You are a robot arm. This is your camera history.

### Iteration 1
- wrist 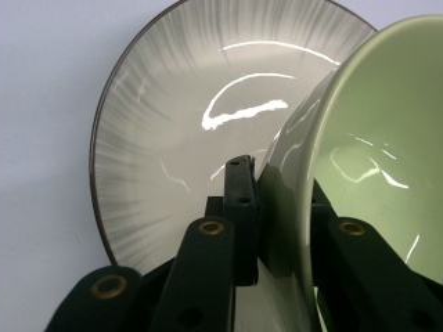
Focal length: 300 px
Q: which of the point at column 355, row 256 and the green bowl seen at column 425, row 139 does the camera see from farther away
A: the green bowl seen at column 425, row 139
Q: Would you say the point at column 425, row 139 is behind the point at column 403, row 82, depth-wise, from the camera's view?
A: yes
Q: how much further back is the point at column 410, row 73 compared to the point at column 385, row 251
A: Approximately 0.069m.
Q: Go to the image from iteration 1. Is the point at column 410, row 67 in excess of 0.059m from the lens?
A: yes

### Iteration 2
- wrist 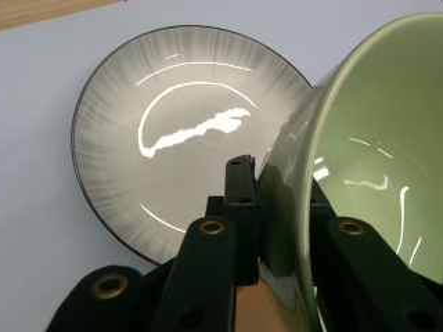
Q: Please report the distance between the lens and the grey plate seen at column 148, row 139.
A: I'd say 0.276m.

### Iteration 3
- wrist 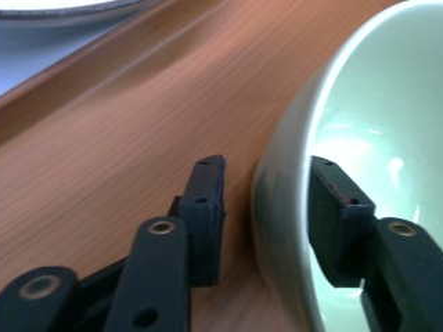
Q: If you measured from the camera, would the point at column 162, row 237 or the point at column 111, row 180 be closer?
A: The point at column 162, row 237 is closer to the camera.
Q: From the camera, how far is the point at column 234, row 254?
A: Approximately 0.142m.
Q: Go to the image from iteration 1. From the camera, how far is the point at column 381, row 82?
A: Close to 0.141m.
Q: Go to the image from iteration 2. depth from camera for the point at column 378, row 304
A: About 0.050m from the camera.
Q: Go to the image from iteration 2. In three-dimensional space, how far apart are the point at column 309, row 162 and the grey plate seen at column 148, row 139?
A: Just about 0.221m.
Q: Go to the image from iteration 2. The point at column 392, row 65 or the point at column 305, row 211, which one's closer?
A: the point at column 305, row 211
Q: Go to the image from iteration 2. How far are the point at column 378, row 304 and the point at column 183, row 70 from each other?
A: That's roughly 0.289m.
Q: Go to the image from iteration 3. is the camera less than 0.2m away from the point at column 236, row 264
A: yes
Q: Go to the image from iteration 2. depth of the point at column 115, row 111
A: The point at column 115, row 111 sits about 0.268m away.
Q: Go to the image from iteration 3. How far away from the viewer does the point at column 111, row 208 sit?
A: 0.123m or so.
